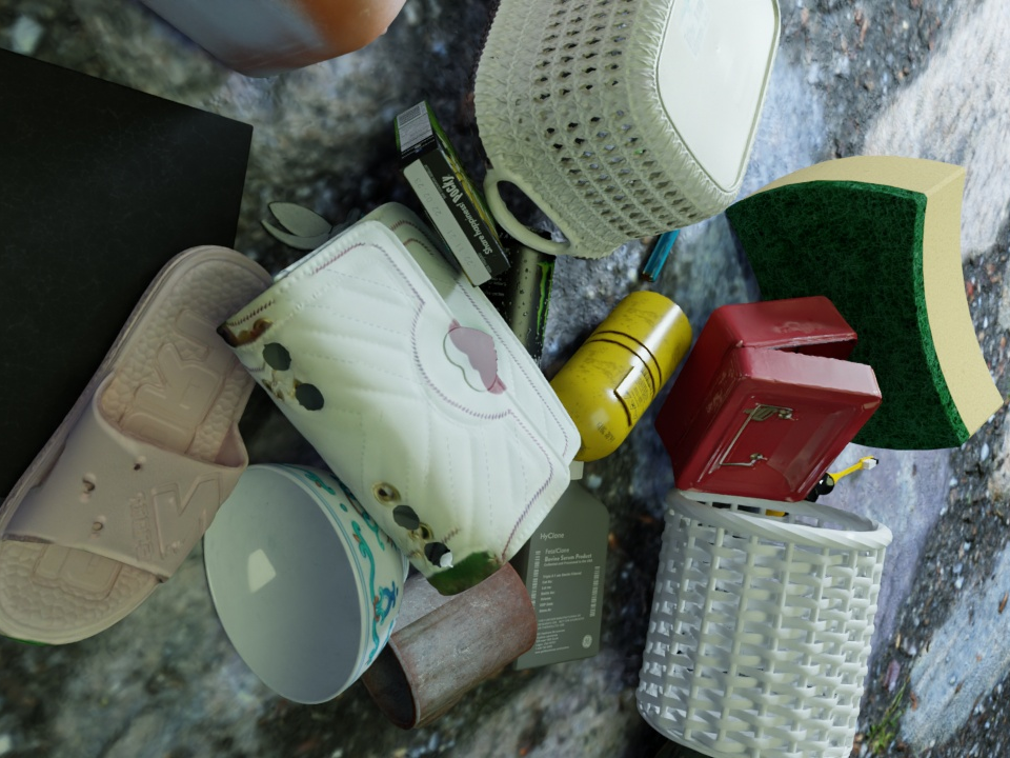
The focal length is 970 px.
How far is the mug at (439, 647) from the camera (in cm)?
67.7
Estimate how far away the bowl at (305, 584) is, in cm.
59.0
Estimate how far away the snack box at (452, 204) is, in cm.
60.7
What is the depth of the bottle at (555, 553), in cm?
75.2
